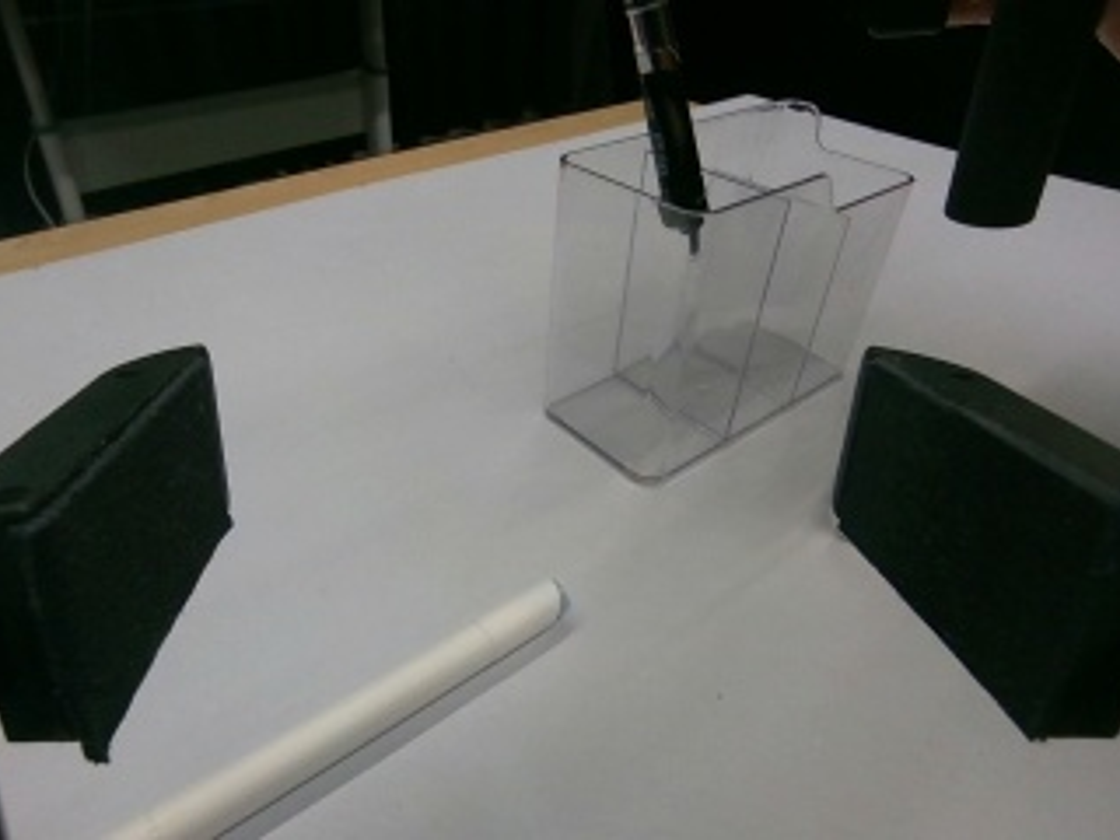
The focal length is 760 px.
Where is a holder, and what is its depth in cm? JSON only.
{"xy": [708, 323], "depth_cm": 23.4}
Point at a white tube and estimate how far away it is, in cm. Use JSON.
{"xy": [253, 782], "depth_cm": 17.6}
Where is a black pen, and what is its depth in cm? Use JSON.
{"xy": [663, 43], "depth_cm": 22.4}
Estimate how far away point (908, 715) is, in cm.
19.8
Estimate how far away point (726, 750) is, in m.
0.190
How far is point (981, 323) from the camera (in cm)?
36.3
